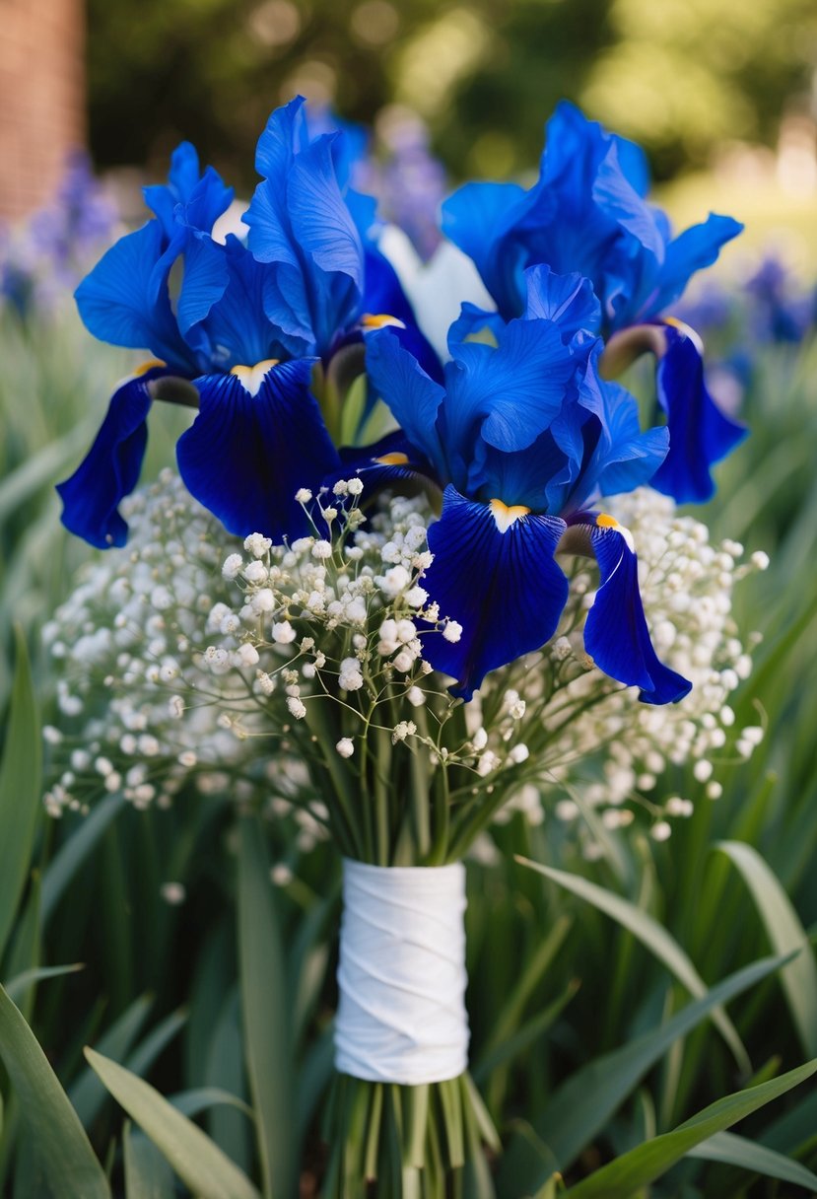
Estimate the wedding bouquet located at [401, 544]'s real width, not how big it looks in the image. (in cm)
Answer:
Approx. 22.0 cm.
Give me the longest visible dimension of the wedding bouquet located at [401, 544]. (in cm)
Answer:
Approx. 34.4 cm.
Length of the straight line joining the green leaf located at [611, 1084] and the iris bloom located at [234, 332]? (in cm)
Answer:
Approx. 30.4 cm.
will need to grip the iris bloom located at [234, 332], how wide is it
(in cm)
Answer:
Approx. 11.4 cm.
For a two-finger grasp, how wide is the white fabric wrap located at [401, 974]? (in cm)
Answer:
Approx. 4.3 cm.
What's the end-to-end length of the white fabric wrap located at [401, 974]? (in cm)
Answer:
Approx. 7.3 cm.
